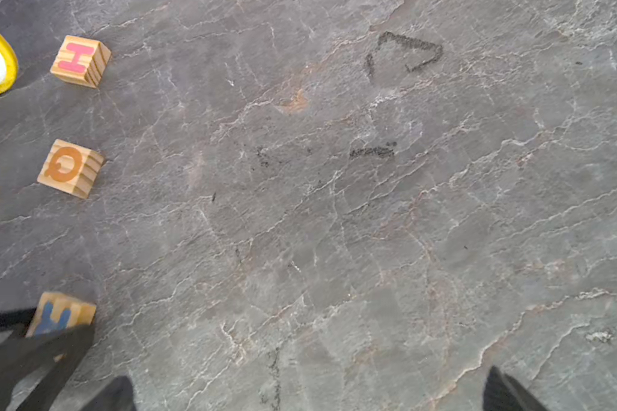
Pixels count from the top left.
The block seen at (x=71, y=167) sits ten inches from the camera.
